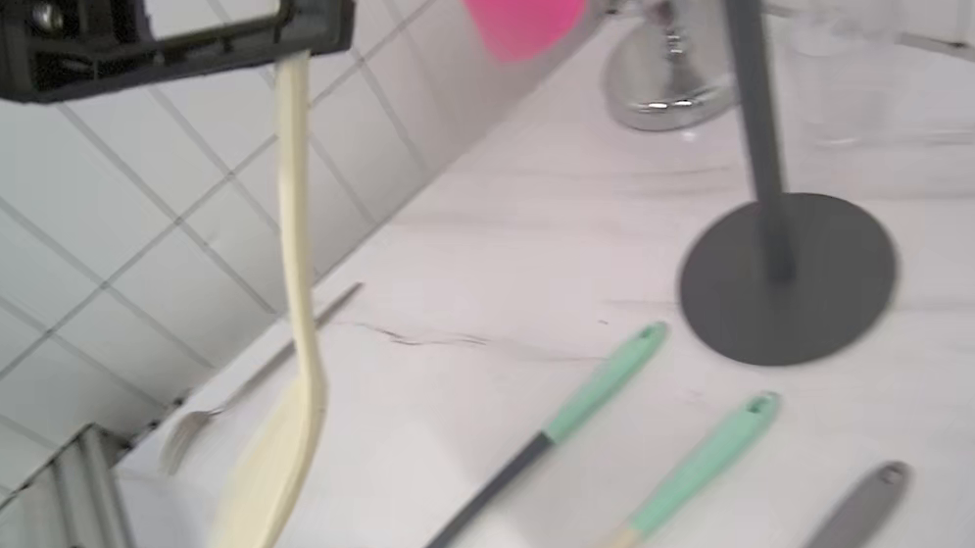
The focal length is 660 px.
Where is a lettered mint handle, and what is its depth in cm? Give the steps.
Location: (740, 427)
Opposite edges: (637, 532), (775, 394)
Size in pixels = sqrt((775 - 637)^2 + (532 - 394)^2) = 195 px
Real size: about 11.5 cm
Distance from the camera = focal length * real size / size in pixels = 660 * 11.5 / 195 = 38.9 cm
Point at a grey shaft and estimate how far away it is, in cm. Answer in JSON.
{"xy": [864, 509], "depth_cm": 34.6}
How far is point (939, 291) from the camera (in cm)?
40.2
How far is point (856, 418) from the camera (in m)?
0.378
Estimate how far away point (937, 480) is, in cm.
34.4
